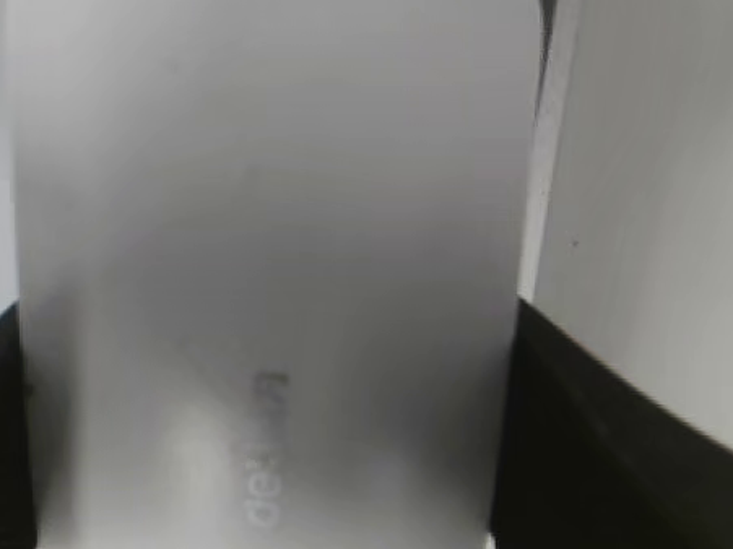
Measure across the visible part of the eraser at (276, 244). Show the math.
Physical size ≈ 6.1 cm
Opposite edges: (18, 244), (519, 244)
Size in pixels = 519 - 18 = 501 px
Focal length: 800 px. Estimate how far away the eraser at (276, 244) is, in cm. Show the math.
Distance from the camera = focal length · physical size / size in pixels = 800 · 6.1 / 501 = 9.7 cm
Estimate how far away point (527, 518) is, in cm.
9.6
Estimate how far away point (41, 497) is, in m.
0.103
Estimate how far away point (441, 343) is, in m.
0.099
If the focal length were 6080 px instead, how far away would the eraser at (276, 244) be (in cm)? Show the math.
Distance from the camera = focal length · physical size / size in pixels = 6080 · 6.1 / 501 = 74.0 cm
